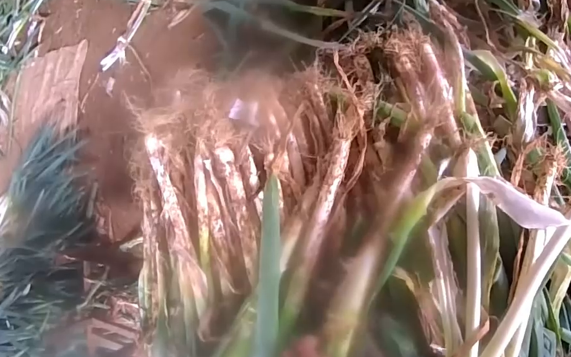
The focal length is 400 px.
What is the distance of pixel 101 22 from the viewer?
4.470ft

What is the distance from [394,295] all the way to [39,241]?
1.287 meters

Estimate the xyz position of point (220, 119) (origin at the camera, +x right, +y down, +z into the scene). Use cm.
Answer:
(-10.4, -9.2, 61.4)

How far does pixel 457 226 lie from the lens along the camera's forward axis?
0.549 m

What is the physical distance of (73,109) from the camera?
1.393 m

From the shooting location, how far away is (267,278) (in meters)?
0.580

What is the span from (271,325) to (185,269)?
169mm

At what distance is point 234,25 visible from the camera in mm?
1117

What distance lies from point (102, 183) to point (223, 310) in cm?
96.3

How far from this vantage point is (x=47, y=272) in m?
1.182

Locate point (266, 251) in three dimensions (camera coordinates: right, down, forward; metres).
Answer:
(-0.030, 0.108, 0.590)

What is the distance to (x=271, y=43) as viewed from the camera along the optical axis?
1.067 meters

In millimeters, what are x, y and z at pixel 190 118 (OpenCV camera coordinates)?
(-159, -100, 643)

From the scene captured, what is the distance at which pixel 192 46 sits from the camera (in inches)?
47.23

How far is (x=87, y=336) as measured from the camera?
115.8 centimetres
